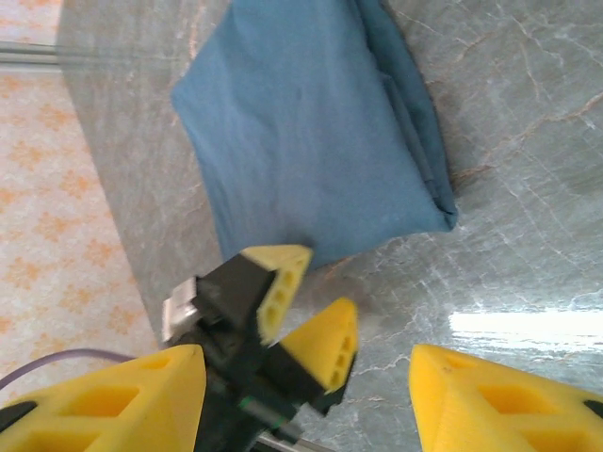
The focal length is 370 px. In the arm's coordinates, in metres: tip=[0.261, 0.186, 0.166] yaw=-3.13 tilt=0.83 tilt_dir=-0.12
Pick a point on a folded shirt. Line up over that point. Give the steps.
Folded shirt: at (301, 123)
Going straight down, the gripper lands at: (521, 222)
Error right in the image ≈ -0.140 m
Error up in the image ≈ 0.042 m
Image right, in the arm's axes = (cos(yaw), sin(yaw)) = (cos(-3.13), sin(-3.13)) = (-1.000, -0.012)
Image up, in the arm's axes = (-sin(yaw), cos(yaw)) = (0.012, -1.000)
Move = error right * image right + error up * image up = -0.140 * (-1.000, -0.012) + 0.042 * (0.012, -1.000) = (0.141, -0.040) m
Target = tip + move = (0.261, 0.186) + (0.141, -0.040) = (0.402, 0.146) m
Distance to move = sqrt(0.141^2 + (-0.040)^2) = 0.147 m
Lined up before moving (within 0.02 m)? 0.147 >= 0.02, so no
